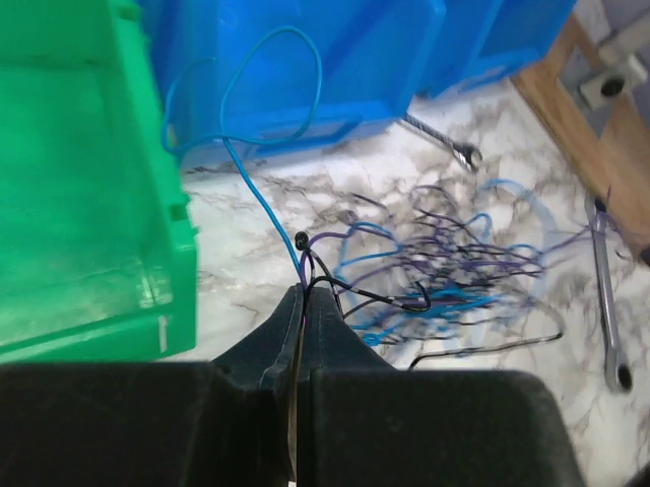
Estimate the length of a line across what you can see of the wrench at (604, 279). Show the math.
Physical span ≈ 22.3 cm
Edge pixels: (593, 198), (621, 393)
Span in the image = √((621 − 593)² + (393 − 198)²) = 197 px
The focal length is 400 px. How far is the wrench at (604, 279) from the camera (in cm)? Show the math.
Depth = focal length × physical span / span in the image = 400 × 22.3 / 197 = 45.3 cm
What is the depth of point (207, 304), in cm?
23.4
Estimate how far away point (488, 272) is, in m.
0.365
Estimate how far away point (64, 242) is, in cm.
20.2
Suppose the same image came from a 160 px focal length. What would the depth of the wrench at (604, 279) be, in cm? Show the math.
Depth = focal length × physical span / span in the image = 160 × 22.3 / 197 = 18.1 cm
